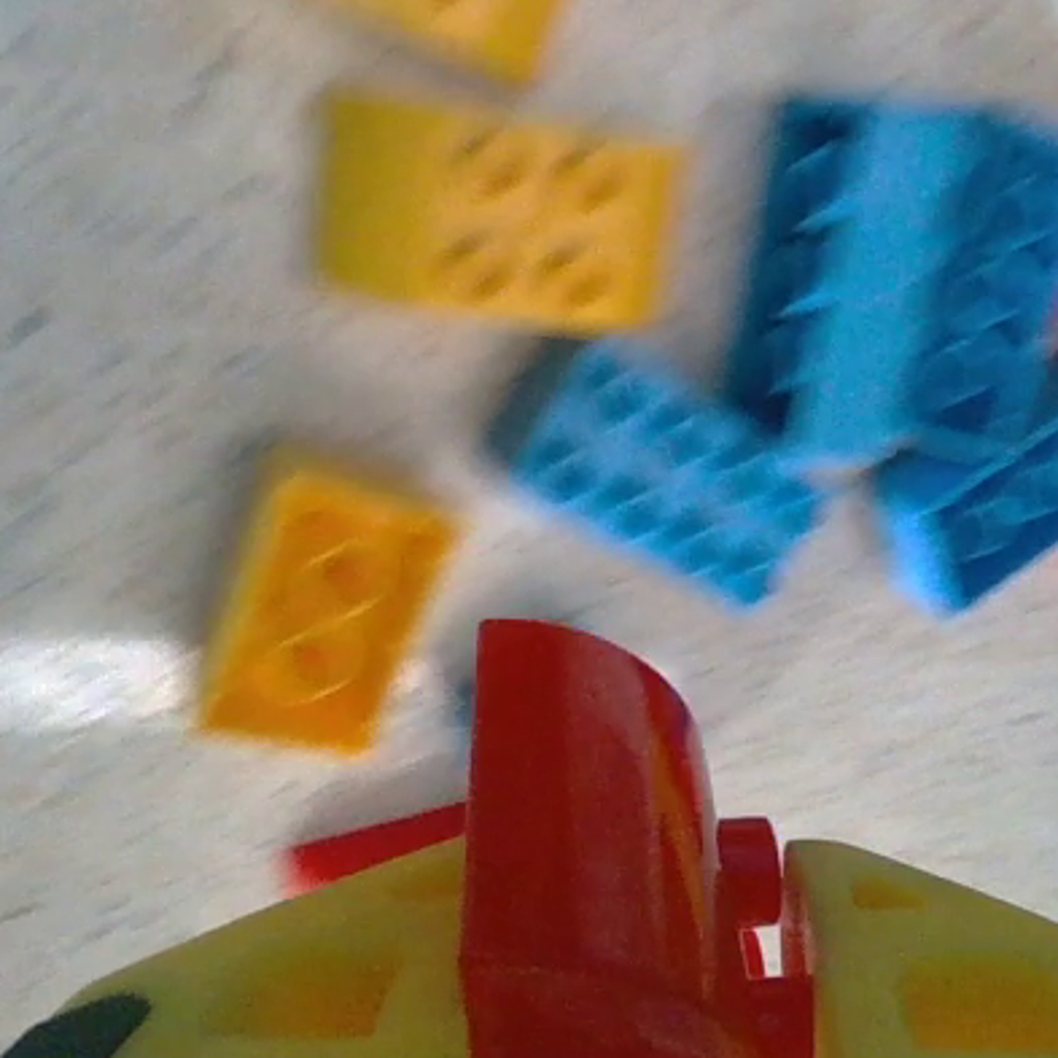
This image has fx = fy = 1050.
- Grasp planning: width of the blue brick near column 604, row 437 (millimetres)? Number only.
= 30
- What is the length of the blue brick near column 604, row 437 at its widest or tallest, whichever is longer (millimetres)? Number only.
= 63
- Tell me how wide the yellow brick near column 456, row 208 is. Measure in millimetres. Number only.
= 30
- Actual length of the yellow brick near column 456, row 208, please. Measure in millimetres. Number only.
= 56
